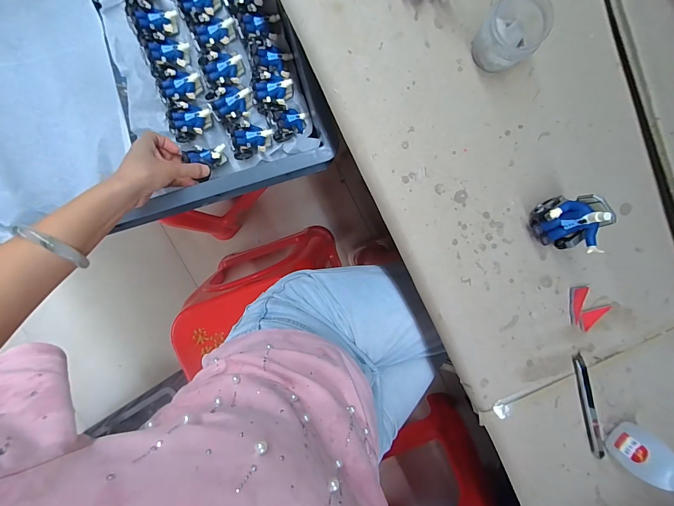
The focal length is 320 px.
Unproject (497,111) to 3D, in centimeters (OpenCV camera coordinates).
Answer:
(16.6, -14.5, 32.7)

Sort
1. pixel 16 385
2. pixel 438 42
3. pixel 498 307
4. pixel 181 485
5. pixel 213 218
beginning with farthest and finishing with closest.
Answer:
pixel 213 218
pixel 498 307
pixel 438 42
pixel 16 385
pixel 181 485

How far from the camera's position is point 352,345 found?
1.576ft

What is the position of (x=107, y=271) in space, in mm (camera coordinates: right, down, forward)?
(-784, 64, 1089)

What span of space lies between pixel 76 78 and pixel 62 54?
3.9 centimetres

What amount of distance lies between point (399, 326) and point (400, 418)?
17.3 cm

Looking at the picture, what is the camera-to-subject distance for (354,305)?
47.5cm

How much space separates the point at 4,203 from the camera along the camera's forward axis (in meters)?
0.502

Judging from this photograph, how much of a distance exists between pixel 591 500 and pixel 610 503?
21 mm

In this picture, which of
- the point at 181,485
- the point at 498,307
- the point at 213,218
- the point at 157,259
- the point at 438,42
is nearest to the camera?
the point at 181,485

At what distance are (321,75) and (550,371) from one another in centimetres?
40.2

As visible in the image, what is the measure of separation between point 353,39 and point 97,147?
16.30 inches

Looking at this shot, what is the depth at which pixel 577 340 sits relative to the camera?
1.158 ft

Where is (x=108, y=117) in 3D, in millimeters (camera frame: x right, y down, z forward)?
(-338, -200, 472)

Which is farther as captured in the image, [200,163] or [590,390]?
[200,163]

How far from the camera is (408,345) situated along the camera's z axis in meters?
0.486

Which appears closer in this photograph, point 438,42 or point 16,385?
point 16,385

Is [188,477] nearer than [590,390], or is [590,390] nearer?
[188,477]

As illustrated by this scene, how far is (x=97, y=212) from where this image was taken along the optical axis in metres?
0.335

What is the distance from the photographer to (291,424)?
0.240 meters

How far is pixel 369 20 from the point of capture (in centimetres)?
31.7

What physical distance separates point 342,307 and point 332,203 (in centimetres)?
61.2

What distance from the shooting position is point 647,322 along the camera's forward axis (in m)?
0.353
